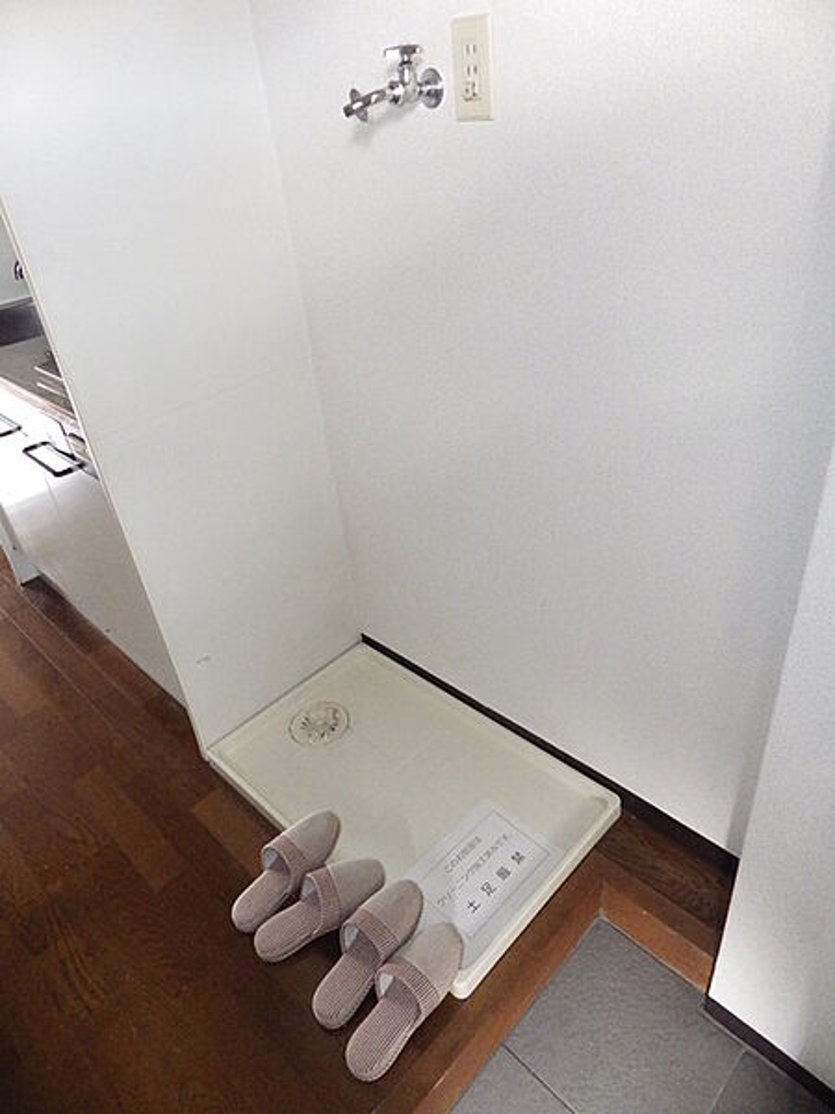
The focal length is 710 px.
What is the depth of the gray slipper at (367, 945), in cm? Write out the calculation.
Edges: (414, 883), (315, 1019)
True size parallel to the image plane ≈ 29.7 cm
Apparent size = √((414 - 315)² + (1019 - 883)²) = 168 px
Depth = focal length × true size / apparent size = 710 × 29.7 / 168 = 125.5 cm
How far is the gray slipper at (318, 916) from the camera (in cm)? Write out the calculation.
Edges: (264, 962), (371, 859)
True size parallel to the image plane ≈ 27.8 cm
Apparent size = √((371 - 264)² + (962 - 859)²) = 149 px
Depth = focal length × true size / apparent size = 710 × 27.8 / 149 = 132.5 cm
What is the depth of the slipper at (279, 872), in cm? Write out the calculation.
Edges: (336, 815), (232, 923)
True size parallel to the image plane ≈ 29.7 cm
Apparent size = √((336 - 232)² + (923 - 815)²) = 150 px
Depth = focal length × true size / apparent size = 710 × 29.7 / 150 = 140.6 cm
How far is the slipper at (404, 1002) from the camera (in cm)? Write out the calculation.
Edges: (456, 928), (348, 1069)
True size parallel to the image plane ≈ 29.6 cm
Apparent size = √((456 - 348)² + (1069 - 928)²) = 178 px
Depth = focal length × true size / apparent size = 710 × 29.6 / 178 = 118.1 cm
